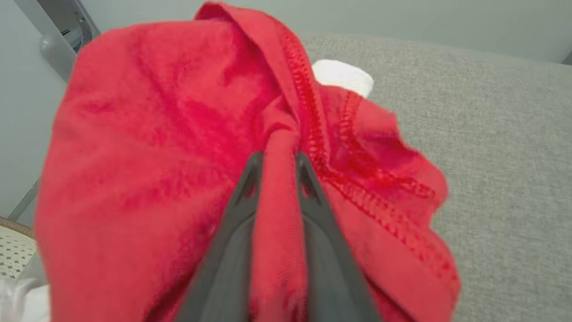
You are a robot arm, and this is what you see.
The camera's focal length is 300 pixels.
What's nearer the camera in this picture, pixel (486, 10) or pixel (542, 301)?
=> Looks like pixel (542, 301).
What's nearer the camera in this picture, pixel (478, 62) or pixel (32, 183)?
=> Looks like pixel (478, 62).
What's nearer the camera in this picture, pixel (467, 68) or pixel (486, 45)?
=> Looks like pixel (467, 68).
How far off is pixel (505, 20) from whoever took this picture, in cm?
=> Close to 43.4 centimetres.
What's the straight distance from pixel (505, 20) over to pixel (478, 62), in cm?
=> Approximately 33.0 centimetres.
